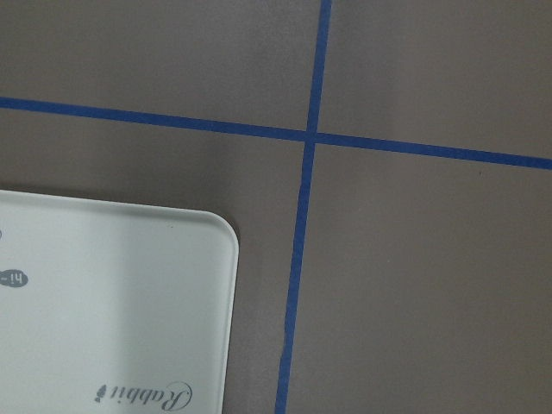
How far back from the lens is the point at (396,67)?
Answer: Maybe 37.9 cm.
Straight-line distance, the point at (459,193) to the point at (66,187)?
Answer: The distance is about 37.0 cm.
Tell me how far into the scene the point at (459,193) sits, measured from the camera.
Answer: Close to 38.1 cm.
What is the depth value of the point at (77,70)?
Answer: Roughly 37.1 cm.
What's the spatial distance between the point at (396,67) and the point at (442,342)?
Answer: It comes to 26.7 cm.
